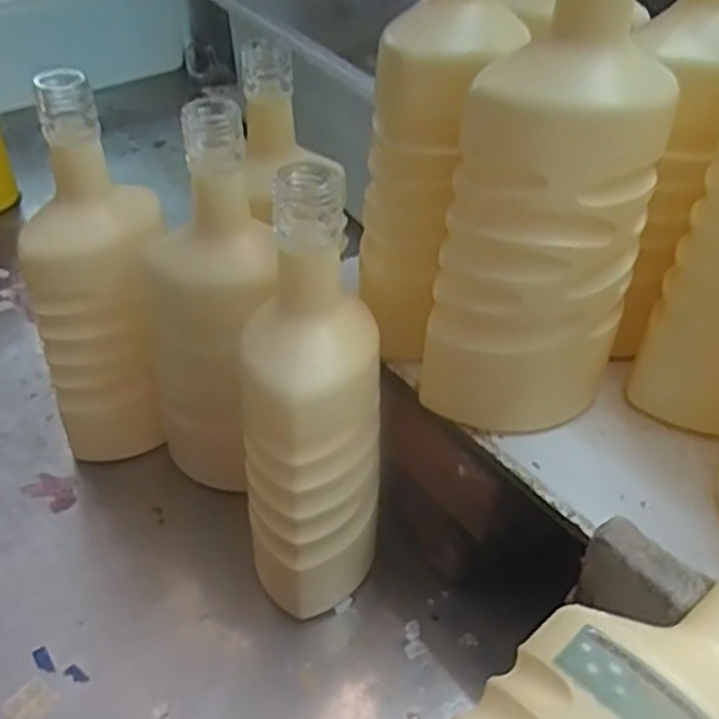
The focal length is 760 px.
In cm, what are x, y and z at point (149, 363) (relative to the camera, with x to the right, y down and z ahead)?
(-13.7, 0.3, 49.4)

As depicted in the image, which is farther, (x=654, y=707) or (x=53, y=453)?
(x=53, y=453)

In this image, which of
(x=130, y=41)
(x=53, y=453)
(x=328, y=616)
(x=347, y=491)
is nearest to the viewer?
(x=347, y=491)

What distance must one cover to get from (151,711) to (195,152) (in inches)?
11.75

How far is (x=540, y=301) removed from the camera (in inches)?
13.71

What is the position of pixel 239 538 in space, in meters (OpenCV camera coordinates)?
(-0.078, 0.117, 0.492)

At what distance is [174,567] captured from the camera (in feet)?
1.575

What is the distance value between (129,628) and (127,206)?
10.00 inches

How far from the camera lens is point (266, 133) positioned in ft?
1.600

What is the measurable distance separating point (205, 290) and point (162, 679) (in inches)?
8.74

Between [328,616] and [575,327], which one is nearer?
[575,327]

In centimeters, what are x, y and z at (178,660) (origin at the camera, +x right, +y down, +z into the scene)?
(-10.2, 17.0, 42.8)

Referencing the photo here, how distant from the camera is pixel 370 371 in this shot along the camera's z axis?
1.244ft

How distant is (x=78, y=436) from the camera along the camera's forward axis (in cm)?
52.6

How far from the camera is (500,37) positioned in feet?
1.199

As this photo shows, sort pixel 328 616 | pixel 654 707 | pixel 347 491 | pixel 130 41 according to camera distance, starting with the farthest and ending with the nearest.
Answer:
pixel 130 41 → pixel 328 616 → pixel 347 491 → pixel 654 707

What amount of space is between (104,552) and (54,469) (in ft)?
0.287

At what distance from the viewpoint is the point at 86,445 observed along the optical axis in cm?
53.3

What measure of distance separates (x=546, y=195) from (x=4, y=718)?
378 mm

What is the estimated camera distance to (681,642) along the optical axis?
0.271 meters

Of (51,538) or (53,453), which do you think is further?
(53,453)

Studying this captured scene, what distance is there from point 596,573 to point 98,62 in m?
1.017

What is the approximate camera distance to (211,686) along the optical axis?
415mm
